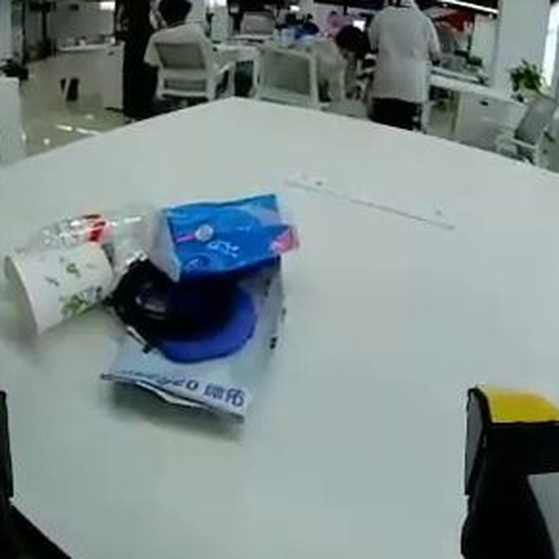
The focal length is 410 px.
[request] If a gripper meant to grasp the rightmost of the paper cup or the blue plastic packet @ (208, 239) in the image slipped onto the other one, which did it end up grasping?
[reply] the paper cup
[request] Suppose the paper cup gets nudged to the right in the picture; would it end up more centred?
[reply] yes
